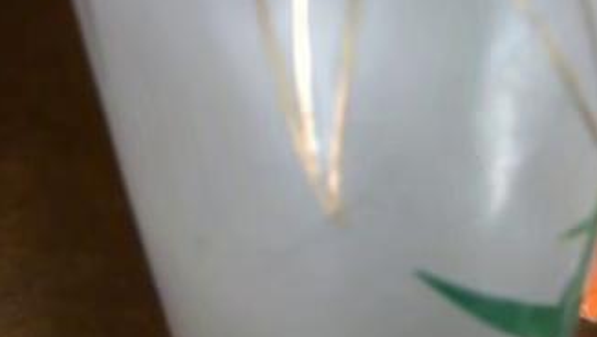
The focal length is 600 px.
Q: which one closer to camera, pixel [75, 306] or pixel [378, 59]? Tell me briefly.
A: Pixel [378, 59], it seems.
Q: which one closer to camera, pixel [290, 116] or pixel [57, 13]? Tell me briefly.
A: Pixel [290, 116], it seems.
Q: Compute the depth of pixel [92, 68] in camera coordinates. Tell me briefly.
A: Roughly 140 millimetres from the viewpoint.
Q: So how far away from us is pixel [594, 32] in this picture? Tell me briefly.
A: Somewhere near 126 millimetres.
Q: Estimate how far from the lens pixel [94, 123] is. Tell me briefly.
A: Looks like 141 millimetres.
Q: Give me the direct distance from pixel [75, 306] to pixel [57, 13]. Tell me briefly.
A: My estimate is 66 millimetres.
